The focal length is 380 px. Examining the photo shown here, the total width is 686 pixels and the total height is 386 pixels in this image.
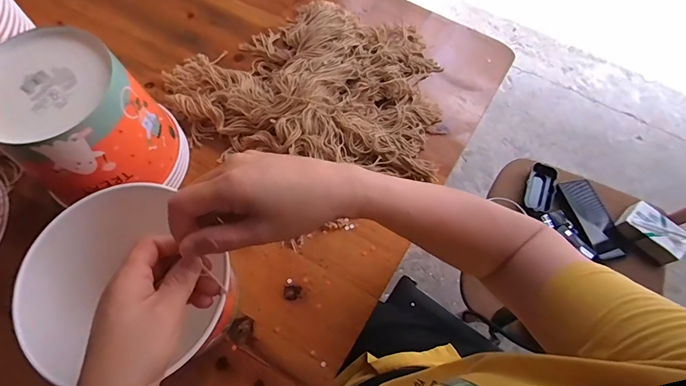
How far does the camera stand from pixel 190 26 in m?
0.570

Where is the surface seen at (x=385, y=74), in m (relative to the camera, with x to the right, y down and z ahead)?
(0.056, -0.159, 0.514)

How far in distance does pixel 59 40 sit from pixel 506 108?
1.342m

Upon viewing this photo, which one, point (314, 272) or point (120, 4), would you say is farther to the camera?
point (120, 4)

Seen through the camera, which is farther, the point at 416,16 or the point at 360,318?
the point at 416,16

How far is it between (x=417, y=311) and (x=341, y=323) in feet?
0.962

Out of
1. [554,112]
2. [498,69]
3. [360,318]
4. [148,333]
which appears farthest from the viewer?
[554,112]

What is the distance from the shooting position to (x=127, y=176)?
1.275 ft

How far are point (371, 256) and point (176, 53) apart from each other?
403 millimetres

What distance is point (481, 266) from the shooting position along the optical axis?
0.359 meters

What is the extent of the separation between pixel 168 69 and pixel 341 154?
286mm

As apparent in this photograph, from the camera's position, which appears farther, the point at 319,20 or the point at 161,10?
the point at 161,10

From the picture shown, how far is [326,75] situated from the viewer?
484 millimetres

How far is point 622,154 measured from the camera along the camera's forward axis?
1.326 m

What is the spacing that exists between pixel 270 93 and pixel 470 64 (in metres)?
0.303

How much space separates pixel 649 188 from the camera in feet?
4.184

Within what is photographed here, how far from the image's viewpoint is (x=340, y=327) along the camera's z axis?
16.28 inches

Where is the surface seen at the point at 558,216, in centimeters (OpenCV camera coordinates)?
(43.1, 4.7, 78.8)

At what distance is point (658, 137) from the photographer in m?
1.378

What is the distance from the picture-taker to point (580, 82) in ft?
4.784

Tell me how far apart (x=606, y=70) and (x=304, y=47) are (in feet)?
4.716

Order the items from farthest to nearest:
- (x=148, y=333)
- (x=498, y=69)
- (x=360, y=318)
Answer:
(x=498, y=69)
(x=360, y=318)
(x=148, y=333)

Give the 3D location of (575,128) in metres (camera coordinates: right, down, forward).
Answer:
(0.803, -0.223, 1.367)
